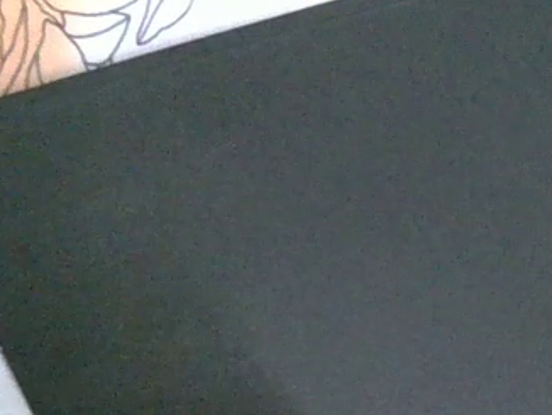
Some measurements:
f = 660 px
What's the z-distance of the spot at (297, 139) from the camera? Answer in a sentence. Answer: Along the camera's viewing axis, the spot at (297, 139) is 9.2 cm out.
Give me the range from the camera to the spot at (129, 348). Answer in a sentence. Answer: The range from the camera to the spot at (129, 348) is 8.0 cm.
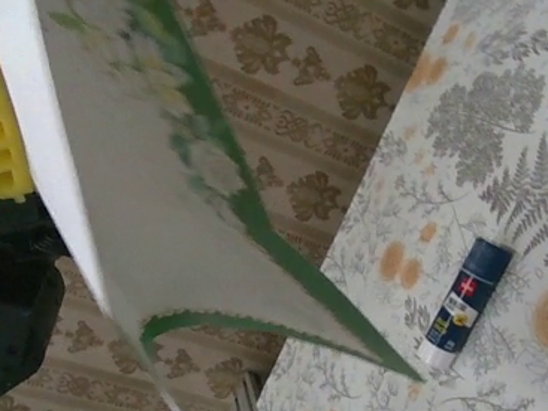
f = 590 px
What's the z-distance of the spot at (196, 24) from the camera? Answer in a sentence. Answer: Along the camera's viewing axis, the spot at (196, 24) is 67.0 cm out.
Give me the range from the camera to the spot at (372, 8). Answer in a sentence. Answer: The range from the camera to the spot at (372, 8) is 70.2 cm.
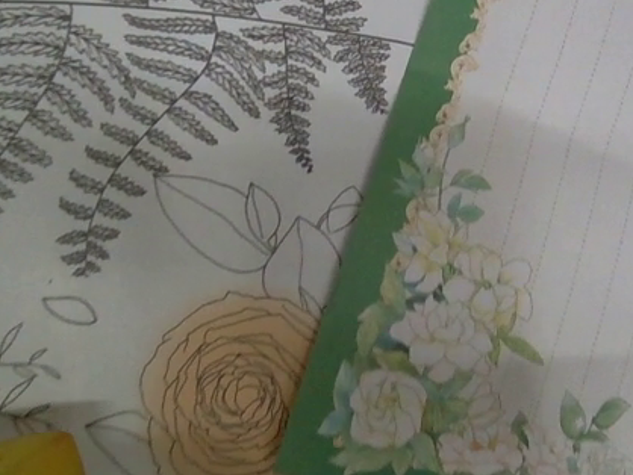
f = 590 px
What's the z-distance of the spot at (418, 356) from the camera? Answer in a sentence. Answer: Along the camera's viewing axis, the spot at (418, 356) is 11.9 cm out.
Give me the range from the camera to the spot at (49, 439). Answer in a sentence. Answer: The range from the camera to the spot at (49, 439) is 9.1 cm.
